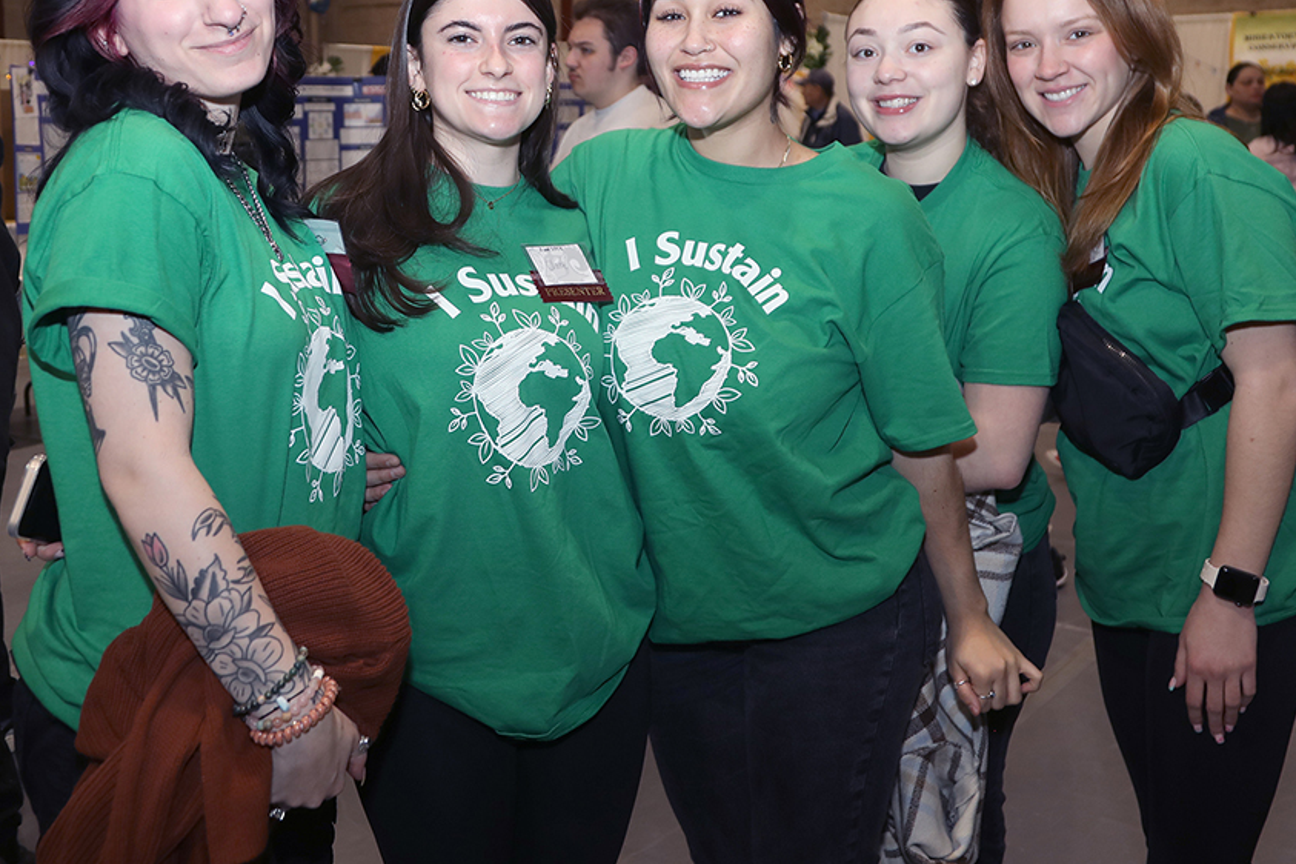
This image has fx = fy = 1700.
- the green t-shirt at (235, 398) camera depth: 1.80 metres
